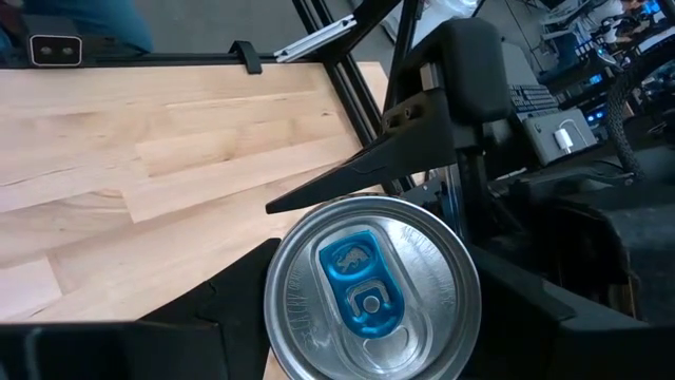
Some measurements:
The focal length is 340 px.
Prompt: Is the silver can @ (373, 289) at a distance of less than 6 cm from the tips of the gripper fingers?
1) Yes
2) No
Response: 1

